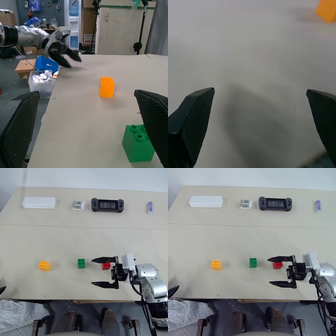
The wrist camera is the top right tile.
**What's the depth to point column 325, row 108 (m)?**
0.079m.

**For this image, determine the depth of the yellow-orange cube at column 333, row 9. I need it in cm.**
Roughly 17.4cm.

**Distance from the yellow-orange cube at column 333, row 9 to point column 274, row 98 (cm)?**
14.9cm or so.

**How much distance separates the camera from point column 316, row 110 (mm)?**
89mm, roughly.

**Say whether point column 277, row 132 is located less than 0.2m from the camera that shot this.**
yes

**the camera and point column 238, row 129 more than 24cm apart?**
no

